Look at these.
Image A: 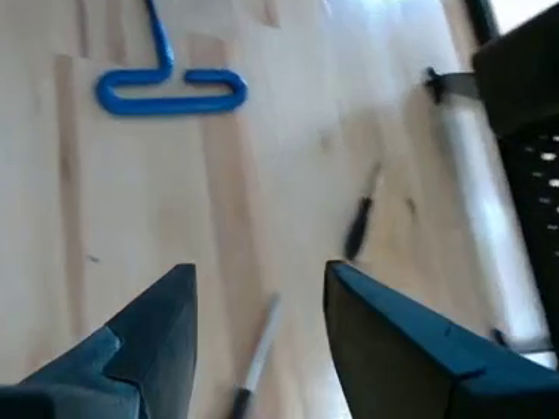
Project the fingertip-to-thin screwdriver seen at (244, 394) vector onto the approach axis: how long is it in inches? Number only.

4.4

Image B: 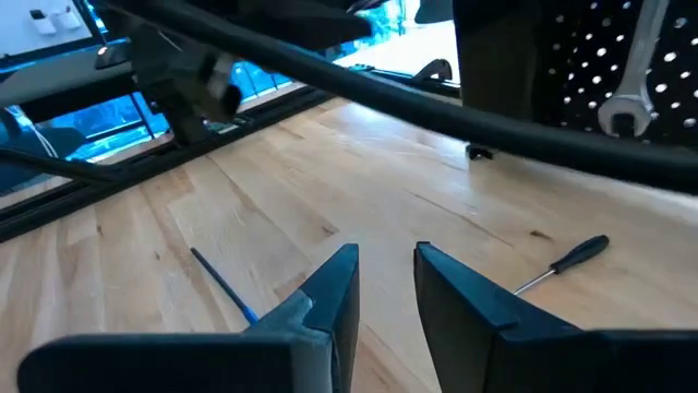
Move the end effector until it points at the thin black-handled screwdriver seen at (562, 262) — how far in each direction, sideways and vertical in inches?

right: 5.8, down: 3.3

